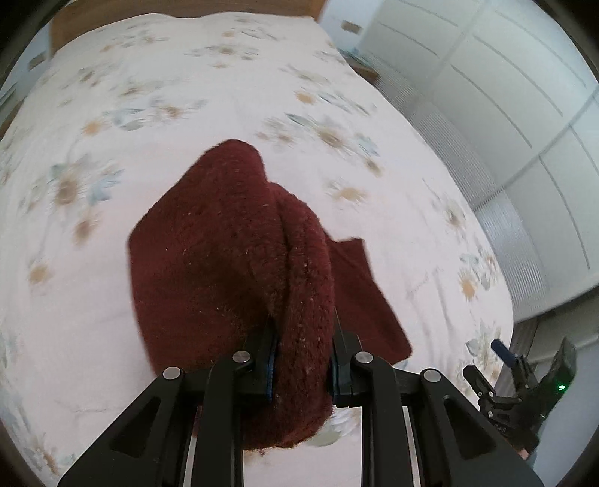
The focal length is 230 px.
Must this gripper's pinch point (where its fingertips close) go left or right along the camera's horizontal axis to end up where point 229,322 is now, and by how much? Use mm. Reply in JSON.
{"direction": "left", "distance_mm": 37}

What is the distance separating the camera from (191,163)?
341 mm

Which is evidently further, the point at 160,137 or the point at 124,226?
the point at 160,137

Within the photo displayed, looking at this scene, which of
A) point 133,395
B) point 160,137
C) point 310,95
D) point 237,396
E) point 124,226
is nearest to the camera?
point 237,396

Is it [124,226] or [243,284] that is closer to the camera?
[243,284]

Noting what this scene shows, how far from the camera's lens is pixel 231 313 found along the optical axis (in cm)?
11.0

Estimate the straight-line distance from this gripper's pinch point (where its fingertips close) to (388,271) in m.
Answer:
0.284

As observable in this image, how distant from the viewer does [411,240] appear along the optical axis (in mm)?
423

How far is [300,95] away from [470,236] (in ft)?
2.085

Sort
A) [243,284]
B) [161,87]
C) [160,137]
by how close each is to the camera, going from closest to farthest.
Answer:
[243,284] → [160,137] → [161,87]

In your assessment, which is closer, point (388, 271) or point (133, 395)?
point (133, 395)

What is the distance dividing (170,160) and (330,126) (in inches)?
15.06

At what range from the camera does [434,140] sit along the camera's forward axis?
119.0 centimetres

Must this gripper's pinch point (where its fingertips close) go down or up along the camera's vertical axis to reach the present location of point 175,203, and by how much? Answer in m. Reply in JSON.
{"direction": "up", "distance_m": 0.067}

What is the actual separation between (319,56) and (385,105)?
44.3 cm

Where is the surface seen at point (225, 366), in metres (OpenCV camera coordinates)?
(-0.026, 0.038, 0.067)

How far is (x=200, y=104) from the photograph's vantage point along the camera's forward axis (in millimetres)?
418

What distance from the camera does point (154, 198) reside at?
29.2cm

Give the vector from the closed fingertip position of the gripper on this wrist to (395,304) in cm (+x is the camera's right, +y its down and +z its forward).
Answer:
(15.4, 5.2, 22.1)

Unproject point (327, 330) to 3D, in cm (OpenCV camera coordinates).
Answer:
(0.9, 2.9, 8.0)

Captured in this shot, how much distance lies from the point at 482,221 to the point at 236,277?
1470 mm

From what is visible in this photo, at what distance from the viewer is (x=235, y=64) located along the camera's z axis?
1.823 ft

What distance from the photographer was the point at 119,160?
0.296 m

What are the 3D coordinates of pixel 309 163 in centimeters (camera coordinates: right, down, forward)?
(1.3, -17.1, 42.2)

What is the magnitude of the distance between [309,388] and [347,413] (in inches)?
10.50

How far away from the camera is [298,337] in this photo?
7.8 cm

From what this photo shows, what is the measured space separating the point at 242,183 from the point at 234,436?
11.2 centimetres
